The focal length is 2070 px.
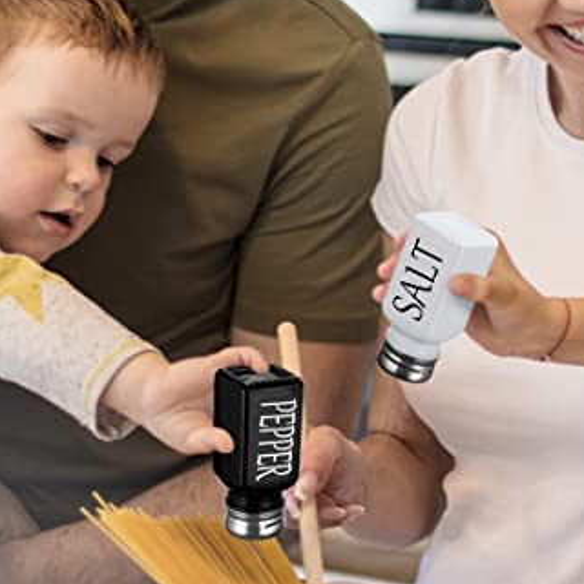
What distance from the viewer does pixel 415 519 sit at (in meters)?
1.56

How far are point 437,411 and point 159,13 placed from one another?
17.8 inches

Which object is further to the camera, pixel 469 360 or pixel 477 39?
pixel 477 39

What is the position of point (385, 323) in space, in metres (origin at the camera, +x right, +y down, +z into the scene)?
(0.07, 0.02, 1.62)

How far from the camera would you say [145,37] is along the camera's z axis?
156 centimetres

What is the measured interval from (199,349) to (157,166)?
171 millimetres

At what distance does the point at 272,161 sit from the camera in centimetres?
173

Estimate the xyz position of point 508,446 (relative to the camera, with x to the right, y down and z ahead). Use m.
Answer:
(0.15, 0.11, 1.45)

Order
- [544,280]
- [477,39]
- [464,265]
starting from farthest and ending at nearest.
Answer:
[477,39]
[544,280]
[464,265]

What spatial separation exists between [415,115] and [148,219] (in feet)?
0.93

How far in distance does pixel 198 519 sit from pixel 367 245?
572 mm

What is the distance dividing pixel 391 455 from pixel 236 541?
0.33 m

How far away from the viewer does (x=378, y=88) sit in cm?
176

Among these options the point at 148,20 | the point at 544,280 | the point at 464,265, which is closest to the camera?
the point at 464,265

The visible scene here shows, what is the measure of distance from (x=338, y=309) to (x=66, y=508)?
281 millimetres

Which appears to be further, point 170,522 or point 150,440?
point 150,440

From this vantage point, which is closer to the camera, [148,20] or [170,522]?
[170,522]

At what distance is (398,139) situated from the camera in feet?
5.13

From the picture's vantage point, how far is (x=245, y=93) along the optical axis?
173cm

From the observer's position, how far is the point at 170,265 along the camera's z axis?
5.71 ft

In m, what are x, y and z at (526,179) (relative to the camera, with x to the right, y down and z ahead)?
(0.17, -0.08, 1.47)

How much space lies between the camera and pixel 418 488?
1.56 meters

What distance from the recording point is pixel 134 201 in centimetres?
172
